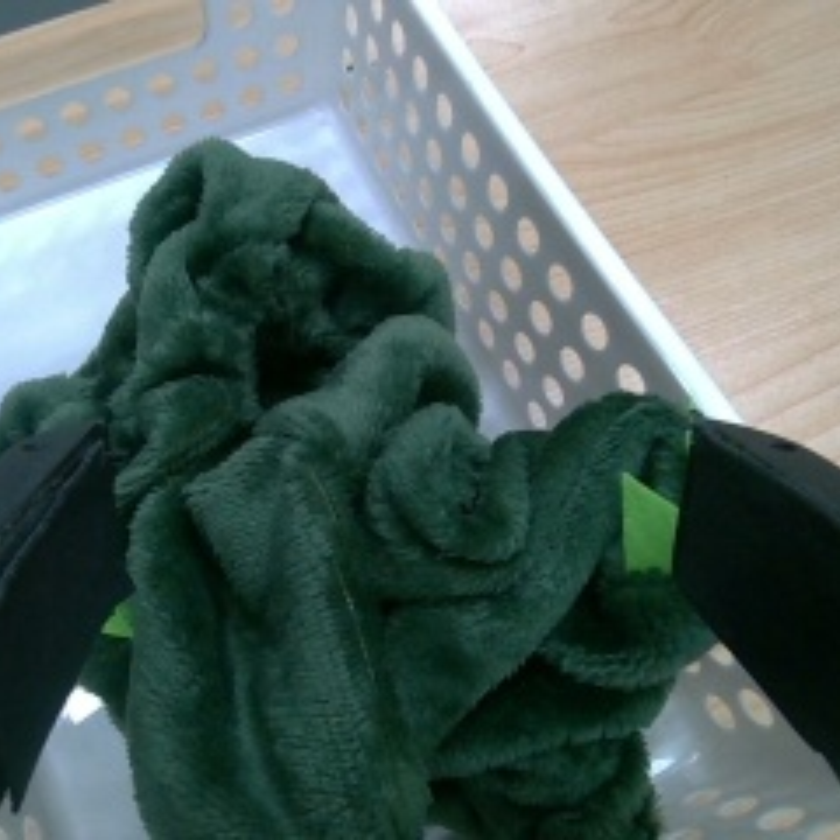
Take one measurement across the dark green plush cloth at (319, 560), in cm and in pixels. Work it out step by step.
Actual span ≈ 15.7 cm
Endpoints: (43, 382), (646, 771)
Span in pixels = √((646 - 43)² + (771 - 382)²) = 718 px
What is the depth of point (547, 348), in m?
0.19
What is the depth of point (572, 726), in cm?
14.1
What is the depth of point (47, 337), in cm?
23.2
